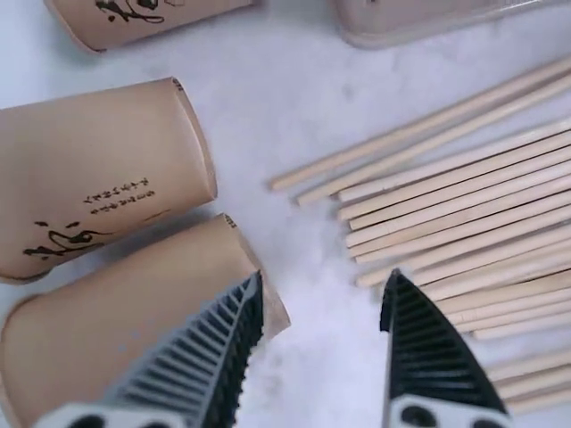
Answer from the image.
Looking through the camera, the point at (417,156) is about nineteen centimetres away.
The point at (328,249) appears at a camera distance of nineteen centimetres.
The estimated depth of the point at (297,320) from the camera is nineteen centimetres.
The chopsticks seen at (446,205) is at a depth of eighteen centimetres.
